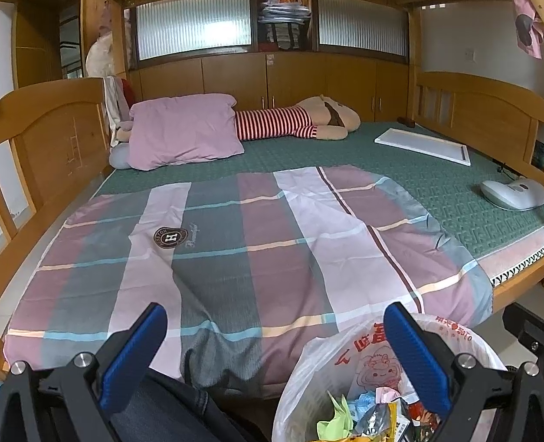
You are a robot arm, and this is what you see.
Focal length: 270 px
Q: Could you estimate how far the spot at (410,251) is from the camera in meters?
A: The spot at (410,251) has a depth from the camera of 0.49 m.
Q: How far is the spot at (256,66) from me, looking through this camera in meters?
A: The spot at (256,66) has a depth from the camera of 1.41 m.
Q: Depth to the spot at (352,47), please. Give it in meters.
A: The camera is separated from the spot at (352,47) by 1.46 m.
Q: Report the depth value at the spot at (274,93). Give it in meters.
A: The distance from the camera to the spot at (274,93) comes out to 1.51 m.
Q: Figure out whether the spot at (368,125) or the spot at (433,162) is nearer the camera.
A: Between the spot at (433,162) and the spot at (368,125), the one that comes first in depth is the spot at (433,162).
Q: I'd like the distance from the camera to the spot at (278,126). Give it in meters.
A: The range from the camera to the spot at (278,126) is 1.26 m.
